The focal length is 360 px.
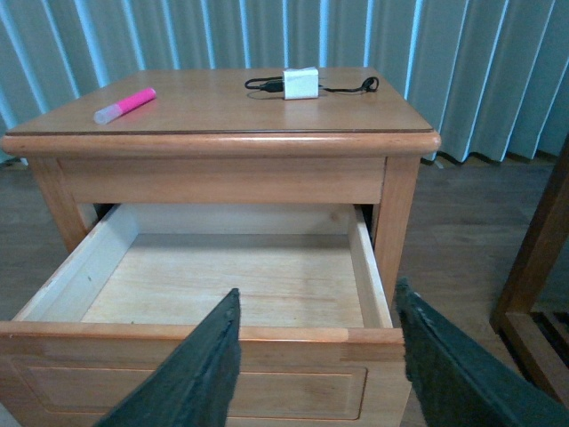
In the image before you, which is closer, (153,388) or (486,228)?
(153,388)

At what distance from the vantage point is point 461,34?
129.2cm

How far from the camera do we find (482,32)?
1.26m

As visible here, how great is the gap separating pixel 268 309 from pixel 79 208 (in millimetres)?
265

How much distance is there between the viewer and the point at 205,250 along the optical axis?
516 mm

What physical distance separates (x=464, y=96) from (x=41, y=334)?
5.102 ft

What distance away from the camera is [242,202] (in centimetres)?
41.9

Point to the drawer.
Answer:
(230,286)

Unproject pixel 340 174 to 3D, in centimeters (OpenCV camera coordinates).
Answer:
(6.1, -4.8, 39.3)

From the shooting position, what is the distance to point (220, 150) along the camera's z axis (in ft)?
1.23

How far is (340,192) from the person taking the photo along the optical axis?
40.6cm

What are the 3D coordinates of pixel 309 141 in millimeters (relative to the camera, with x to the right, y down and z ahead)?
(26, -79, 367)

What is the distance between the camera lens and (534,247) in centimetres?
62.6

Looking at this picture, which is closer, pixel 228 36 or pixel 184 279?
pixel 184 279

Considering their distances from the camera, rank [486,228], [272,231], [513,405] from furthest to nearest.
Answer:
[486,228] > [272,231] > [513,405]

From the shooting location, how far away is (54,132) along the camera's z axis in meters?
0.39

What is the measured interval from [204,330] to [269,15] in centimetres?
138.2

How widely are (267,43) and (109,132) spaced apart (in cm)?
107.4
